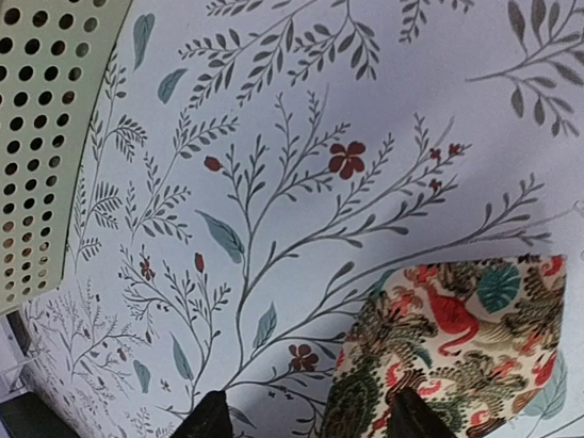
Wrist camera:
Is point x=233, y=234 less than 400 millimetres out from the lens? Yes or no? Yes.
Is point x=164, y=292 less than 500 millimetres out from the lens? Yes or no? Yes.
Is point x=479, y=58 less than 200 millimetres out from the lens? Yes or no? Yes.
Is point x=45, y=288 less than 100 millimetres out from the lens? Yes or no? No.
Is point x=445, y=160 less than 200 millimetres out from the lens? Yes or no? Yes.
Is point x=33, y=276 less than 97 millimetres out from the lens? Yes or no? No.
